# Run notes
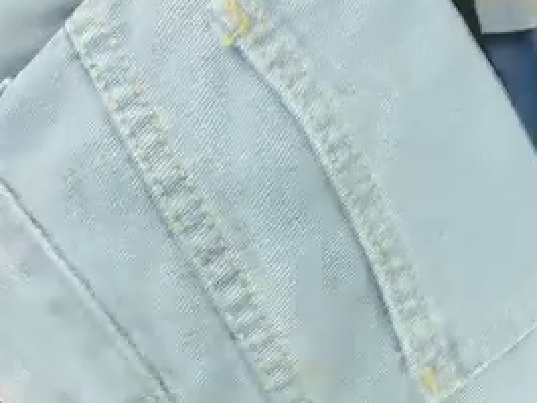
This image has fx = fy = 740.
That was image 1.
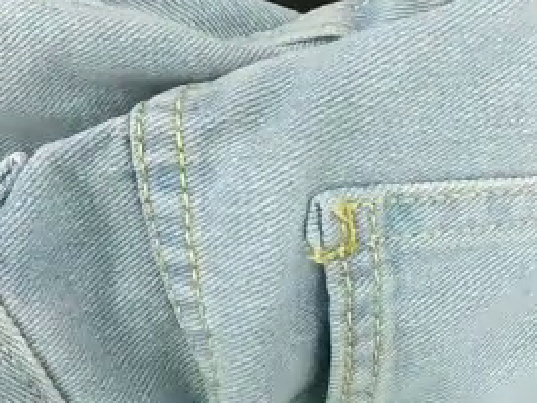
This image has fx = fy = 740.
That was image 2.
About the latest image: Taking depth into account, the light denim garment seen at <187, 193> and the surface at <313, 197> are 2.1 centimeters apart.
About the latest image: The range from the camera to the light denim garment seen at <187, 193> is 11.9 centimeters.
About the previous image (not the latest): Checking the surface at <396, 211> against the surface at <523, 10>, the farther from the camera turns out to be the surface at <523, 10>.
